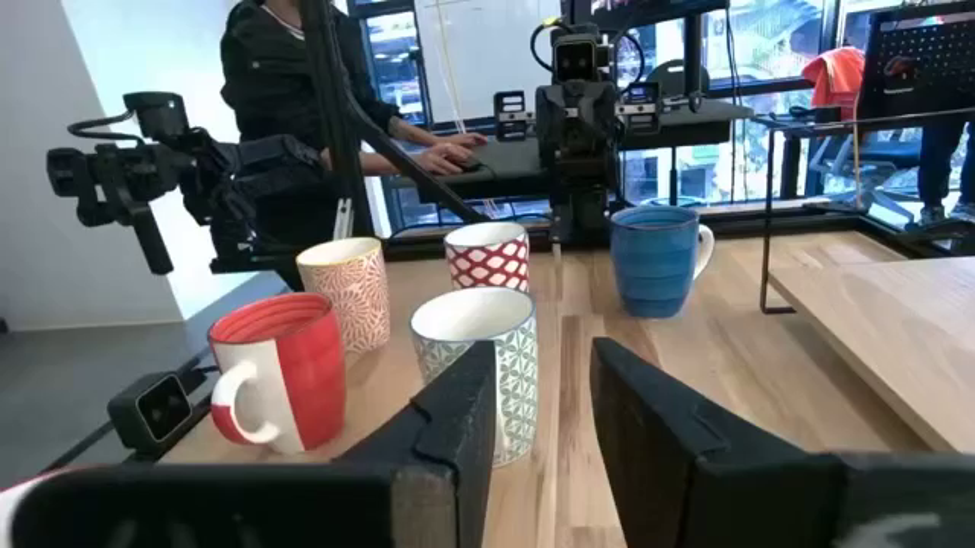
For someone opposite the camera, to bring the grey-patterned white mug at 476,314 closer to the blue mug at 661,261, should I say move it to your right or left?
left
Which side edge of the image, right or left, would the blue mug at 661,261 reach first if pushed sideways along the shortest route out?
right
